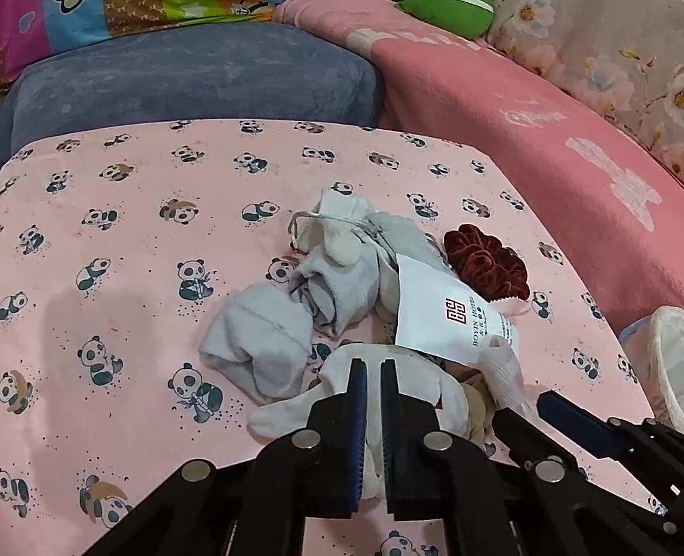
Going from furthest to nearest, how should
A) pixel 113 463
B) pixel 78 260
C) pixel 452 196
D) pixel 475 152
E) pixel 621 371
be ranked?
pixel 475 152 → pixel 452 196 → pixel 621 371 → pixel 78 260 → pixel 113 463

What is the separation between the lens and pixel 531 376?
0.794 ft

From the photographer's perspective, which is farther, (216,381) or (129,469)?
(216,381)

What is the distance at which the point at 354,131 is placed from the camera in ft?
1.36

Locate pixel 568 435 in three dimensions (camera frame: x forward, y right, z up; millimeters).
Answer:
(150, 118, -84)

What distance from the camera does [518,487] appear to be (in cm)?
6.4

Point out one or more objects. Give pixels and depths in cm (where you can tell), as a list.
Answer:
- packet (444, 317): 20.3 cm
- white sock (409, 386)

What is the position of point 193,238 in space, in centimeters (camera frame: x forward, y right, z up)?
(25.9, -11.5, 3.0)

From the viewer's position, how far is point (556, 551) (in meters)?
0.04

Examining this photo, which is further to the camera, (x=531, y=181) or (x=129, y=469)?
(x=531, y=181)

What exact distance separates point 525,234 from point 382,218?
0.21 metres

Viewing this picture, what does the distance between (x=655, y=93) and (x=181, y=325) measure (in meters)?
1.21

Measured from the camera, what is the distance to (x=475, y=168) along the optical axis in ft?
1.42

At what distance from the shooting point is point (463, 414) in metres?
0.17

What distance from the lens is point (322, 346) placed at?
0.744 feet

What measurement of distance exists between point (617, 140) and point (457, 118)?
52.1 cm

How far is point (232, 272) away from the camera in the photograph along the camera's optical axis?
24.6 cm

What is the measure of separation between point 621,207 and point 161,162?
0.60 meters
